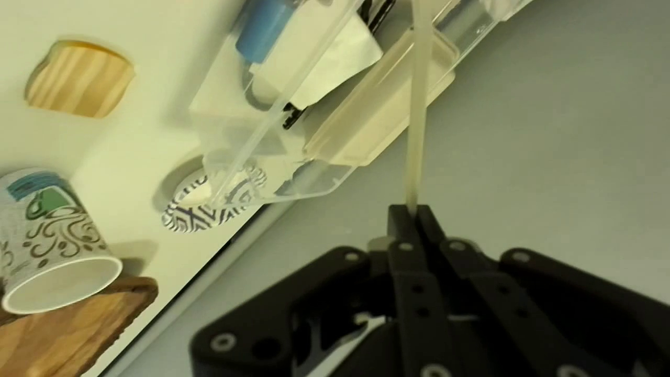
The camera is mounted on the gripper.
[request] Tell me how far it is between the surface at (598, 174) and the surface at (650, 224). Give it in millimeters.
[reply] 81 millimeters
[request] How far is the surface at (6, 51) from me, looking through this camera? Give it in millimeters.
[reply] 269 millimeters
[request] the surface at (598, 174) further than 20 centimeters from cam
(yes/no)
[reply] yes
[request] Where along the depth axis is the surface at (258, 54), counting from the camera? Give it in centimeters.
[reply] 34.9 centimeters
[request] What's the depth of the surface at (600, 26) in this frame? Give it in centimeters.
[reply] 50.3 centimeters
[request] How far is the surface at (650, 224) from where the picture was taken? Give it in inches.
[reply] 18.3 inches
